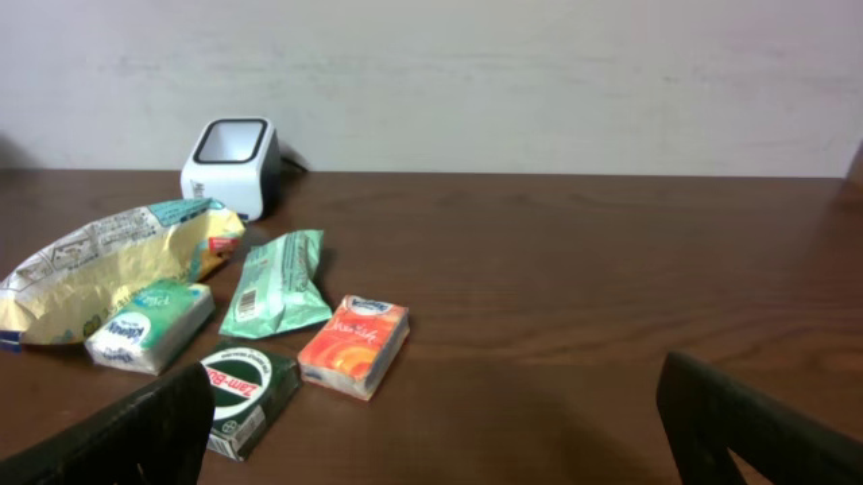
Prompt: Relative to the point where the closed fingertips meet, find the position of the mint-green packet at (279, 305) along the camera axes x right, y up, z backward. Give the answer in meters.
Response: (-0.110, -0.014, -0.233)

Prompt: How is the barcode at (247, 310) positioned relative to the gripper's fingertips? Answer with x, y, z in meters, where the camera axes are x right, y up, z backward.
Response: (-0.135, -0.018, -0.233)

